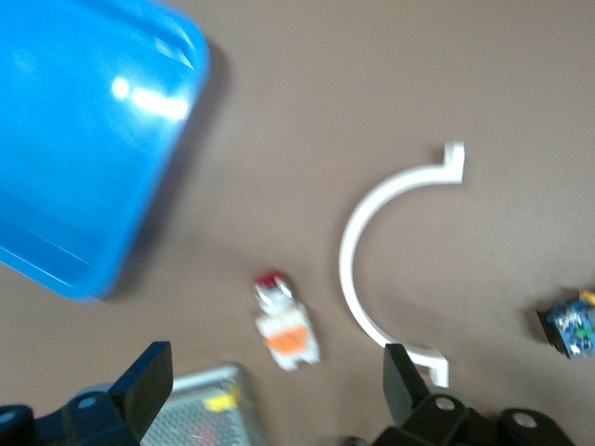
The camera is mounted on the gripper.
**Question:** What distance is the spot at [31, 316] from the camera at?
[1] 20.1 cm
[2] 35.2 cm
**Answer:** 2

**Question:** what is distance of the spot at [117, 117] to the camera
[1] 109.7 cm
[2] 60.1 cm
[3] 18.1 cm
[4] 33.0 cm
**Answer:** 4

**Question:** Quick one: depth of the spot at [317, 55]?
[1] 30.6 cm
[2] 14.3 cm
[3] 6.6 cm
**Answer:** 1

